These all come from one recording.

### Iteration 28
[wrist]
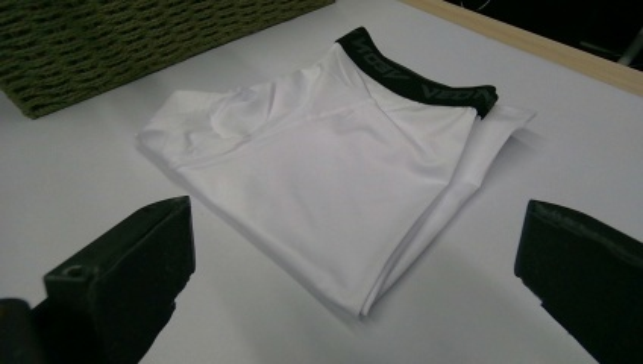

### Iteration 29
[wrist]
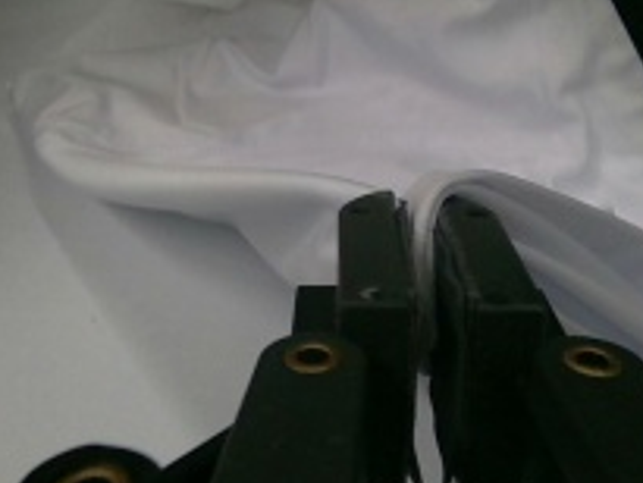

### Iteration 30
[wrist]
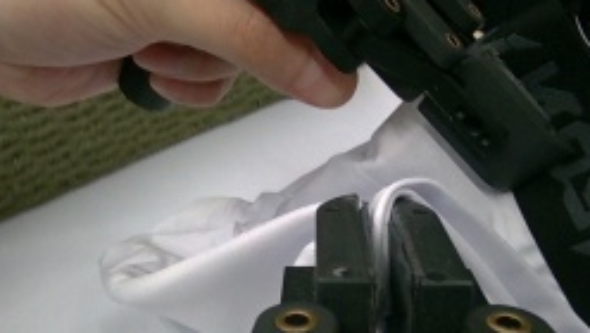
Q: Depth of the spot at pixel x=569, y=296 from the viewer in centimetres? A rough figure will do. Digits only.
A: 14
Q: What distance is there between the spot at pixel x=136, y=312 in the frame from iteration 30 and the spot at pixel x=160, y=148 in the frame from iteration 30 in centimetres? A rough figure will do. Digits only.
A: 15
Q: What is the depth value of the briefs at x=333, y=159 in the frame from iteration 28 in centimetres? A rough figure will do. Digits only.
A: 25
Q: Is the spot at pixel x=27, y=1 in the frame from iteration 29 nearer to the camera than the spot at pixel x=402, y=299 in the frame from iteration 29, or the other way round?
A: spot at pixel x=402, y=299 in the frame from iteration 29
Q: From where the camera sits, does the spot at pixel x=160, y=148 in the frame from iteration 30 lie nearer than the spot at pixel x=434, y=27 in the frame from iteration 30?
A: No.
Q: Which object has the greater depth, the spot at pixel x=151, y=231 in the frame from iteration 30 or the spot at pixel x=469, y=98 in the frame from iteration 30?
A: spot at pixel x=151, y=231 in the frame from iteration 30
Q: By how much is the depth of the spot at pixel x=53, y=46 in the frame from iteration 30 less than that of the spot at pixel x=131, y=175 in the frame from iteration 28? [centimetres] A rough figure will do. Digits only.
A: 10
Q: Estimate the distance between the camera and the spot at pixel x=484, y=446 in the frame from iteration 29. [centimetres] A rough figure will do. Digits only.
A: 8
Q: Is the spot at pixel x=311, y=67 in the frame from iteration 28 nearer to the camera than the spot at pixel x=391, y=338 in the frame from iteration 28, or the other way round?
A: spot at pixel x=391, y=338 in the frame from iteration 28
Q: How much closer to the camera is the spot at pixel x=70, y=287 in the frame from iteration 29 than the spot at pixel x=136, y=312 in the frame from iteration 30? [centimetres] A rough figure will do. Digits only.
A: 6
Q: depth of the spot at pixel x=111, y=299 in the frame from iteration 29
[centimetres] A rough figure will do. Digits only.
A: 20
